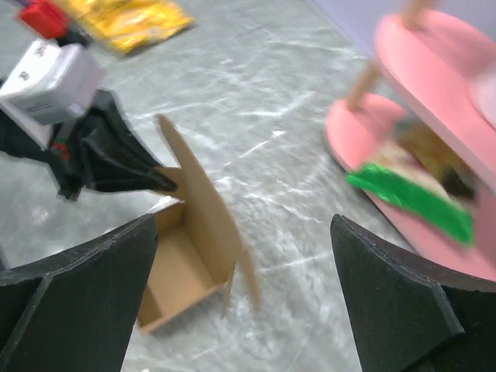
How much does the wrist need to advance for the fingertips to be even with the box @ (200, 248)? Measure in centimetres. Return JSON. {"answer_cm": 10.8}
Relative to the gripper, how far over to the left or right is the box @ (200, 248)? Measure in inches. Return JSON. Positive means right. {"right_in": -2.6}
